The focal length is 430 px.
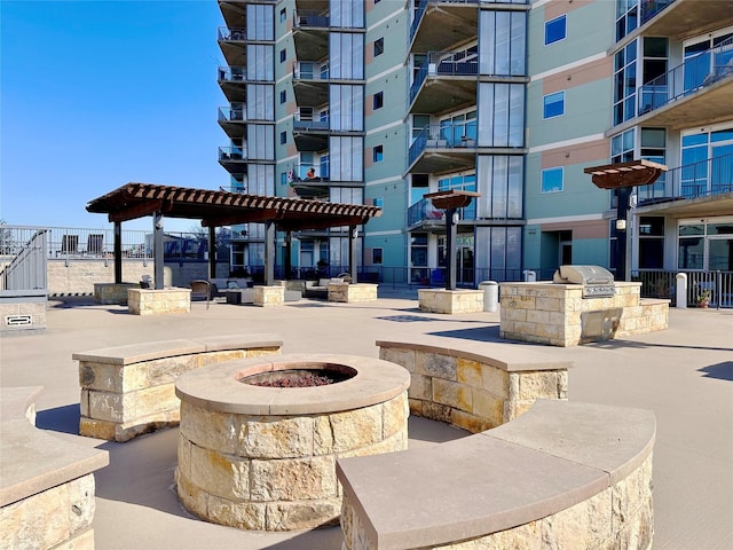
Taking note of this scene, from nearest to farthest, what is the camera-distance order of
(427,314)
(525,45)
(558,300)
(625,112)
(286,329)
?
1. (558,300)
2. (286,329)
3. (427,314)
4. (625,112)
5. (525,45)

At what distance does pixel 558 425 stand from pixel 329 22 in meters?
36.5

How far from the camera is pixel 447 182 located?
27547 mm

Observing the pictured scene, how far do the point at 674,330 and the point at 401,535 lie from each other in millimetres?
11939

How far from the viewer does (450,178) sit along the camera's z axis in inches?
1076

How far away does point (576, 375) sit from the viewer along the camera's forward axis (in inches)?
259

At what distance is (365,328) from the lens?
36.8 feet

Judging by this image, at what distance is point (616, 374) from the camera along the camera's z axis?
6.70 meters

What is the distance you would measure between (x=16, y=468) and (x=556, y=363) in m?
4.25

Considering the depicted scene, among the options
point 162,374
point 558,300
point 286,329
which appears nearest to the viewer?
point 162,374

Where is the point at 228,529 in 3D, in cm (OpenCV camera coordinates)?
(-97, 178, 300)

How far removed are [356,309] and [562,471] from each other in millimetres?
13705

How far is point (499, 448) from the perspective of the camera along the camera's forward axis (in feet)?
7.89

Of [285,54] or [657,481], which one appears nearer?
[657,481]

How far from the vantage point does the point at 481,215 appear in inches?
925

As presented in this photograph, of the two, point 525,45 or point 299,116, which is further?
point 299,116

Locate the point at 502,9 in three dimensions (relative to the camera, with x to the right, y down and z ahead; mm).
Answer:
(7302, -14264, 23078)

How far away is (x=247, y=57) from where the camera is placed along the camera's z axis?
3925cm

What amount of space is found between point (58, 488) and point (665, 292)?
1966 centimetres

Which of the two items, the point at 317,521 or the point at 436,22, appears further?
the point at 436,22

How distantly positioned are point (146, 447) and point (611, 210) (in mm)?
21075

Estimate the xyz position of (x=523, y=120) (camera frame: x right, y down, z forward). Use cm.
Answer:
(862, -843, 2348)

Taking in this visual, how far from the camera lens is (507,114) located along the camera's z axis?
23422 mm
